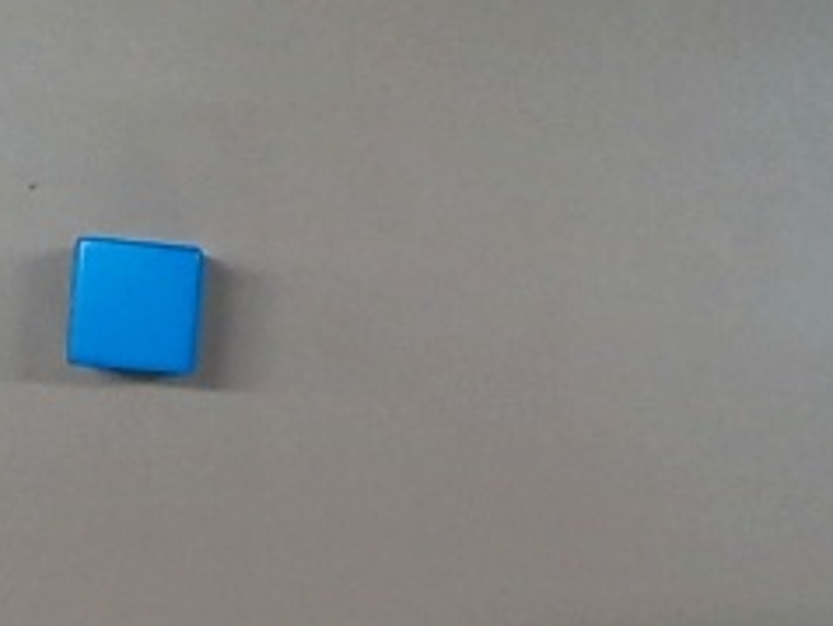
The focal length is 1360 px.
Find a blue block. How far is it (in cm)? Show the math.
Pixel: (138, 292)
Endpoints: (73, 302), (202, 312)
Apparent size = √((202 − 73)² + (312 − 302)²) = 129 px
Physical size ≈ 5.0 cm
Distance = focal length × physical size ÷ apparent size = 1360 × 5.0 ÷ 129 = 52.7 cm
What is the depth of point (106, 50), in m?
0.565
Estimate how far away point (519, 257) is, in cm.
58.1
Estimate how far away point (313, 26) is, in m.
0.567
